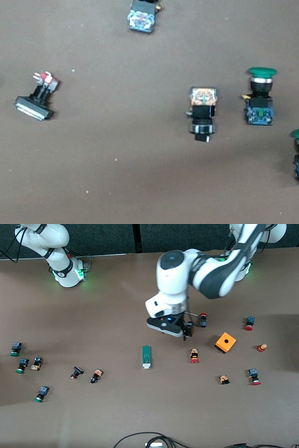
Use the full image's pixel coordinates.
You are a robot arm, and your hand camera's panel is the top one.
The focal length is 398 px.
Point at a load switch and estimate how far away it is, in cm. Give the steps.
Position in the image: (39, 97)
Endpoints: (30, 115), (50, 73)
Size in the image = √((50 − 30)² + (115 − 73)²) = 47 px
True size ≈ 6.7 cm
Depth = focal length × true size / size in the image = 398 × 6.7 / 47 = 56.7 cm
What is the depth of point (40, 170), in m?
0.601
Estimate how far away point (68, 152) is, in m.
0.594
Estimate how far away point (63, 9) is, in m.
0.568
